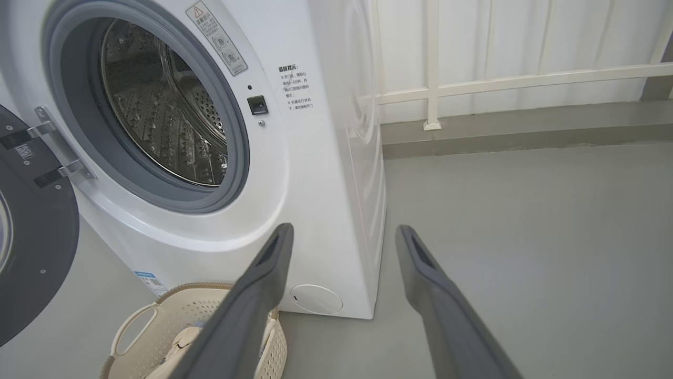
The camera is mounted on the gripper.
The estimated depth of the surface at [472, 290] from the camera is 548 mm.
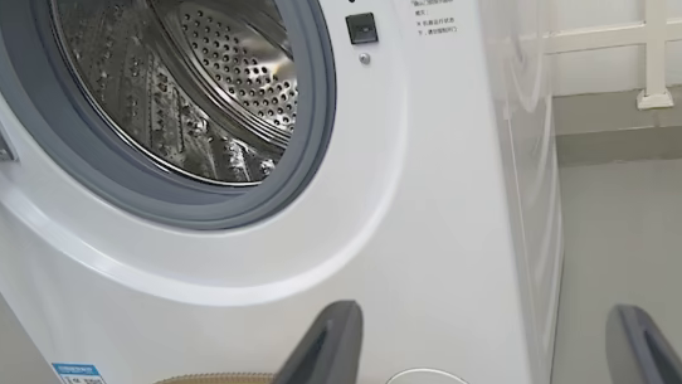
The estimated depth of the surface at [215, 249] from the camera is 645 mm.
